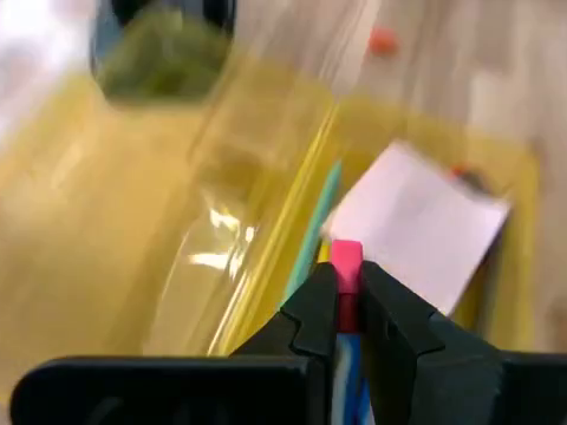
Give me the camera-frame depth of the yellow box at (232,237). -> Approximately 0.230 m.
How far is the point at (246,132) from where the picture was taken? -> Approximately 0.267 m.
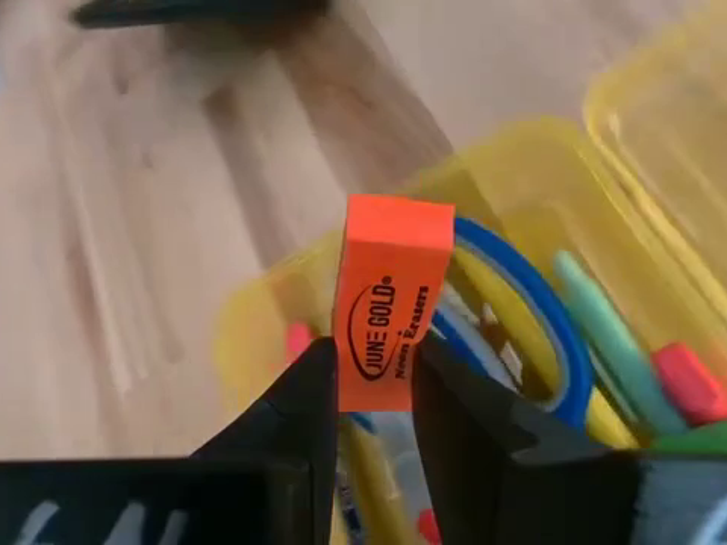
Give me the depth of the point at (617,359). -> Approximately 0.137 m.
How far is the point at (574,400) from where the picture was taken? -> Approximately 0.124 m.
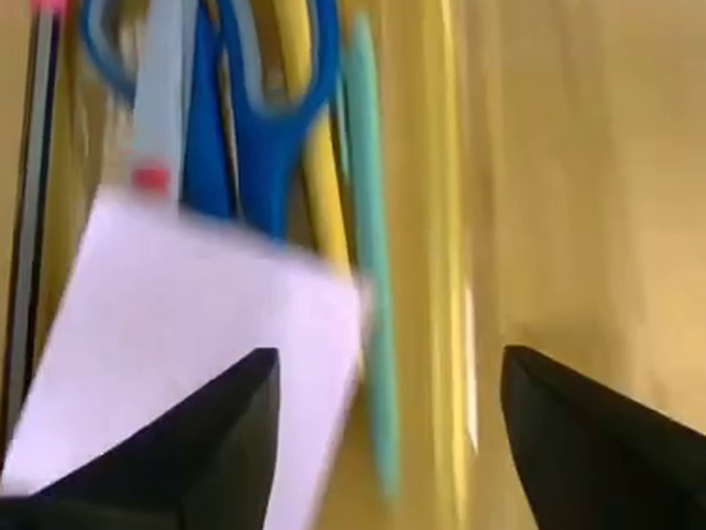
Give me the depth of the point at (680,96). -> Approximately 0.205 m.
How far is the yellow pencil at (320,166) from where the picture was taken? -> Approximately 0.176 m.
